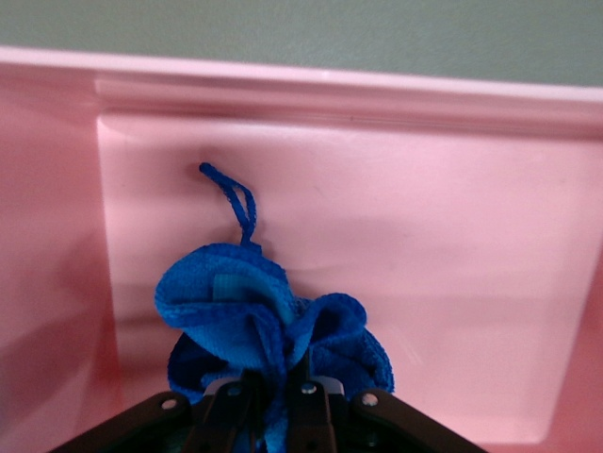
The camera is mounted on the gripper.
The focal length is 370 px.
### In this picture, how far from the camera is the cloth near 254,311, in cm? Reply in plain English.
Around 12.7 cm.

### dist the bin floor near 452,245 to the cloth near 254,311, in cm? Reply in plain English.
roughly 13.3 cm

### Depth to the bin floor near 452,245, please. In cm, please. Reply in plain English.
The camera is 20.9 cm from the bin floor near 452,245.

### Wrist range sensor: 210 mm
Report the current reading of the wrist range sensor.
The wrist range sensor reads 210 mm.

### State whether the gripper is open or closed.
Closed on the blue cloth.

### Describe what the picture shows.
A black gripper is pinching a bunched-up blue cloth with a hanging loop inside a pink plastic bin.

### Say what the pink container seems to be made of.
The pink container seems to be made of smooth plastic.

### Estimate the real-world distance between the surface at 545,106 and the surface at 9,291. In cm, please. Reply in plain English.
21.5 cm

